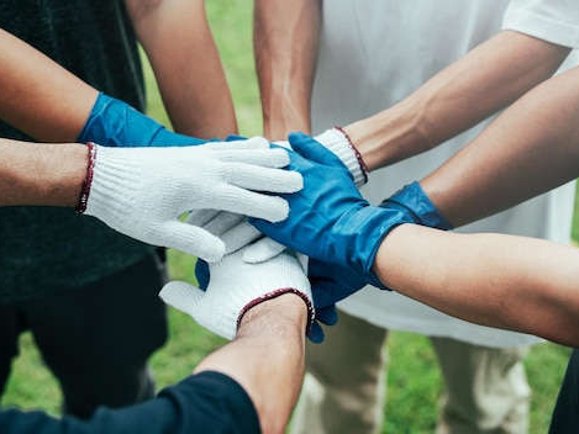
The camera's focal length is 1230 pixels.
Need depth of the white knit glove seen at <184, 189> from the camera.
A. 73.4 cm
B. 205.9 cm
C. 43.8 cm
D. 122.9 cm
D
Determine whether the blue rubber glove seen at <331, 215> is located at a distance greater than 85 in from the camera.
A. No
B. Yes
A
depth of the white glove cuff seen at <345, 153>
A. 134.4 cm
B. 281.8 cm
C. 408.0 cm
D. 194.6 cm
A
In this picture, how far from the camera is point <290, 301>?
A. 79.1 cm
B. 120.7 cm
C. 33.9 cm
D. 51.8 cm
B
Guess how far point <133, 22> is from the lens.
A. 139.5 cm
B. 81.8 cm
A
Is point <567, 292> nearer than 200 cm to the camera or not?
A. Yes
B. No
A
